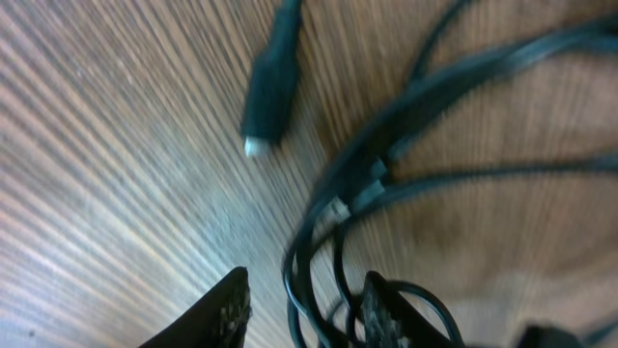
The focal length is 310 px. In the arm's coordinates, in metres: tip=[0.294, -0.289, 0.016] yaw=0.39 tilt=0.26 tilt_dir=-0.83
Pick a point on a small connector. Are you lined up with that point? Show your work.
Small connector: pixel (273, 82)
Spot straight below the gripper: (300, 216)
Gap right in the picture ≈ -0.006 m
Gap up in the picture ≈ 0.053 m
Picture right, in the arm's axes = (cos(yaw), sin(yaw)) = (cos(0.39), sin(0.39)) = (0.925, 0.380)
Picture up, in the arm's axes = (-sin(yaw), cos(yaw)) = (-0.380, 0.925)
Move = gap right * picture right + gap up * picture up = -0.006 * (0.925, 0.380) + 0.053 * (-0.380, 0.925) = (-0.026, 0.047) m
Goal = tip + move = (0.294, -0.289) + (-0.026, 0.047) = (0.268, -0.242) m
Length of the move = sqrt((-0.026)^2 + 0.047^2) = 0.054 m
Lined up (within 0.02 m)? 0.054 >= 0.02, so no
